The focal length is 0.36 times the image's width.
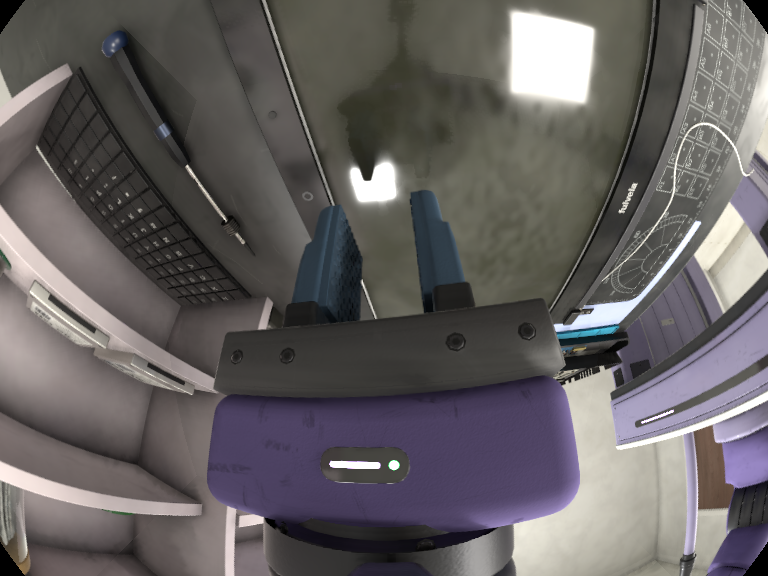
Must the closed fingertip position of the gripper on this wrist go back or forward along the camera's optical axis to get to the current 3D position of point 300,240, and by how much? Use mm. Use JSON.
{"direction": "forward", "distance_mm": 68}

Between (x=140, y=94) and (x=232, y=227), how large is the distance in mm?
113

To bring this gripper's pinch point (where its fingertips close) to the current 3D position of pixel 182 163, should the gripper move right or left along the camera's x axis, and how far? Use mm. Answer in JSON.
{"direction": "left", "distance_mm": 122}

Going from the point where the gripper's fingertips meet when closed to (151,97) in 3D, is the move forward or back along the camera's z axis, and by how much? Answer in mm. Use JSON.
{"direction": "back", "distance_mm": 40}

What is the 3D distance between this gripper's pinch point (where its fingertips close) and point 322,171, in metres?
0.050

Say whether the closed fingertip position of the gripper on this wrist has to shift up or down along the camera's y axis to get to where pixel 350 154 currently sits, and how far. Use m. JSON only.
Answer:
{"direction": "up", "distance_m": 0.041}

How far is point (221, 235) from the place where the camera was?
0.629 feet

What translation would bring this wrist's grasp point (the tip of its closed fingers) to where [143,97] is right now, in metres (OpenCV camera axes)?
(-0.131, -0.076, -0.045)

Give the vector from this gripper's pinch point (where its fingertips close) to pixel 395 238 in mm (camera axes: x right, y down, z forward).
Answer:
(8, -5, 53)

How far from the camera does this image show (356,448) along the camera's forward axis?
5.1 cm

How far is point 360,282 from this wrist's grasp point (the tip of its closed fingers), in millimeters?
28

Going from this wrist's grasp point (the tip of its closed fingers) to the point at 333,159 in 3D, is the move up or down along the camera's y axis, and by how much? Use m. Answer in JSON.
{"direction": "up", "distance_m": 0.040}

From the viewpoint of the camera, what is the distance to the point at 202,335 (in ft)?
0.832

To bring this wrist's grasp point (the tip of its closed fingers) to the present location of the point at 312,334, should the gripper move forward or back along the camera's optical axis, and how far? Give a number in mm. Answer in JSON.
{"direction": "back", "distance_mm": 57}

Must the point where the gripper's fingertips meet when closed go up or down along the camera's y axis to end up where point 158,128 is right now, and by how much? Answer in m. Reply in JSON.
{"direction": "up", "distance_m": 0.062}

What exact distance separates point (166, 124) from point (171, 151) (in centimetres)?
1.7

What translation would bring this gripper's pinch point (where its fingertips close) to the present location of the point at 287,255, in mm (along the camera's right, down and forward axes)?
(-77, 2, 82)

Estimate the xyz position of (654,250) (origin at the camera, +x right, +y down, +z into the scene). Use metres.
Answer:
(0.254, -0.035, 0.171)

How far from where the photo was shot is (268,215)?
17.6 cm
